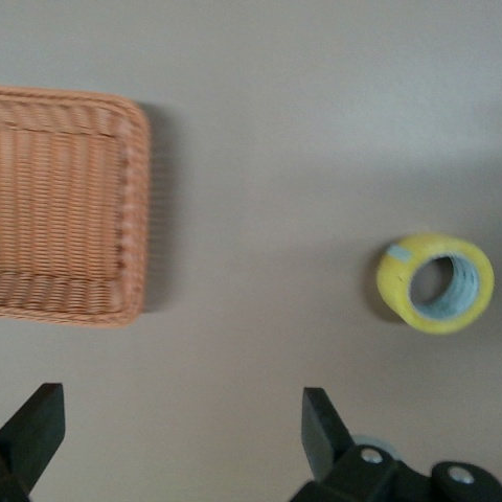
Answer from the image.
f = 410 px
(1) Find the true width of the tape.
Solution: about 121 mm
